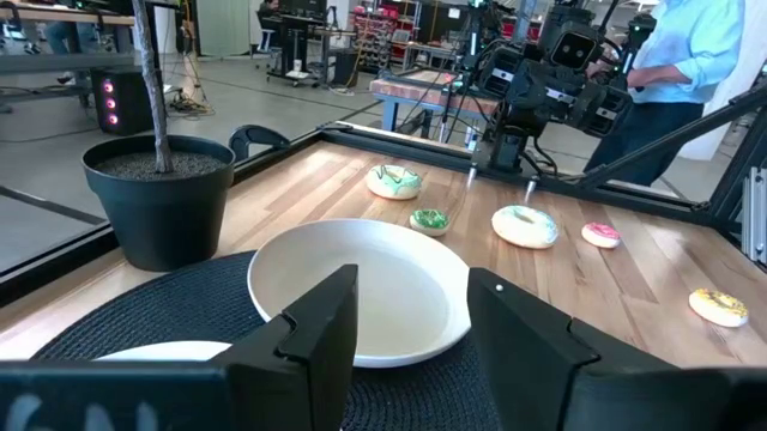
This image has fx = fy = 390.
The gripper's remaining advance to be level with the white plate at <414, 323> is 18 centimeters.
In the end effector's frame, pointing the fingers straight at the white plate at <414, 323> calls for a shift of 1 centimeter right and 14 centimeters down.
